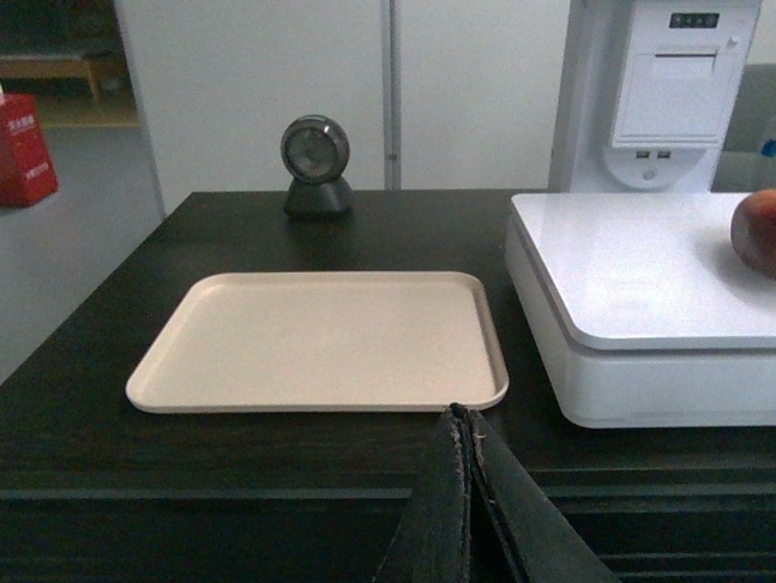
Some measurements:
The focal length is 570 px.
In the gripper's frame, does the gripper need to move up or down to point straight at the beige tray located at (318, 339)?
Shift down.
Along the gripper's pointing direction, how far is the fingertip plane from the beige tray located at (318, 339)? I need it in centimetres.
About 36.7 centimetres, forward only.
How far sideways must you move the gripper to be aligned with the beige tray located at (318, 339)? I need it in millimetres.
Just about 89 millimetres to the left.
